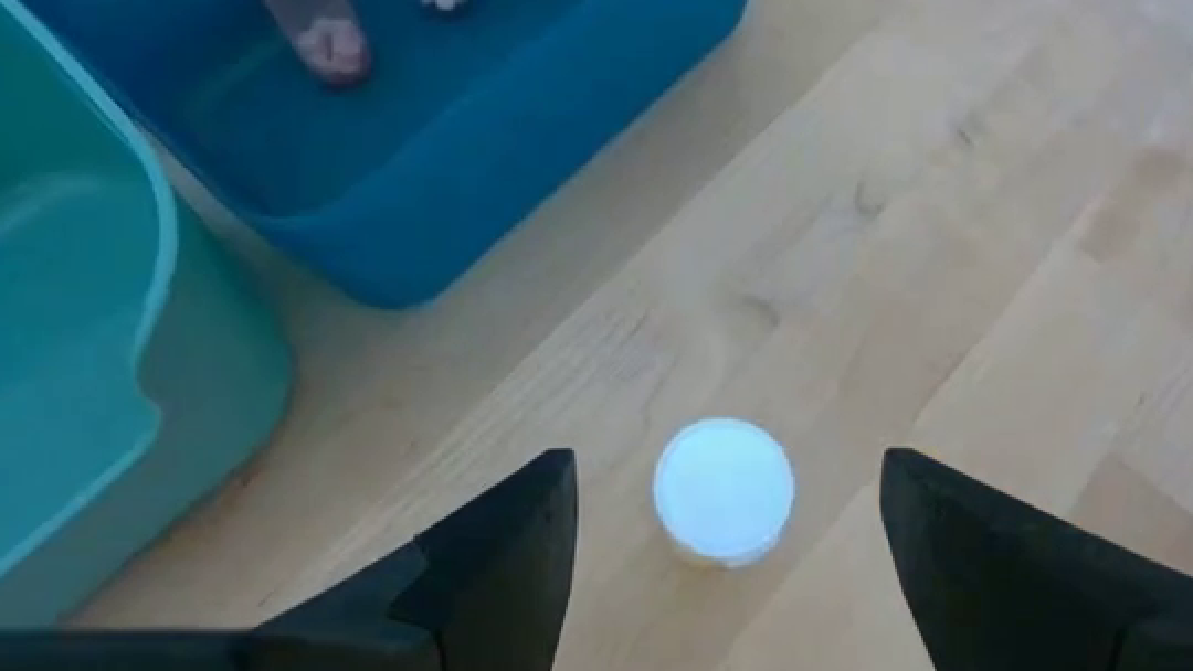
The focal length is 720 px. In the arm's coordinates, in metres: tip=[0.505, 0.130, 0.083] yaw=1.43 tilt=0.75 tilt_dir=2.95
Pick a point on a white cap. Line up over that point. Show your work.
White cap: at (723, 482)
Where the gripper would land: (718, 513)
Gap right in the image ≈ 0.001 m
Gap up in the image ≈ 0.005 m
Image right, in the arm's axes = (cos(yaw), sin(yaw)) = (cos(1.43), sin(1.43)) = (0.140, 0.990)
Image up, in the arm's axes = (-sin(yaw), cos(yaw)) = (-0.990, 0.140)
Move = gap right × image right + gap up × image up = 0.001 × (0.140, 0.990) + 0.005 × (-0.990, 0.140) = (-0.005, 0.002) m
New position = tip + move = (0.505, 0.130) + (-0.005, 0.002) = (0.500, 0.132) m
Distance to move = √((-0.005)² + 0.002²) = 0.005 m
Already lined up (within 0.02 m)? 0.005 < 0.02, so yes
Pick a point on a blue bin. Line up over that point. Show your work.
Blue bin: at (385, 173)
Where the gripper would land: (718, 513)
Gap right in the image ≈ -0.069 m
Gap up in the image ≈ 0.071 m
Image right, in the arm's axes = (cos(yaw), sin(yaw)) = (cos(1.43), sin(1.43)) = (0.140, 0.990)
Image up, in the arm's axes = (-sin(yaw), cos(yaw)) = (-0.990, 0.140)
Move = gap right × image right + gap up × image up = -0.069 × (0.140, 0.990) + 0.071 × (-0.990, 0.140) = (-0.080, -0.058) m
New position = tip + move = (0.505, 0.130) + (-0.080, -0.058) = (0.425, 0.072) m
Distance to move = √((-0.080)² + (-0.058)²) = 0.099 m
Already lined up (within 0.02 m)? 0.099 ≥ 0.02, so no
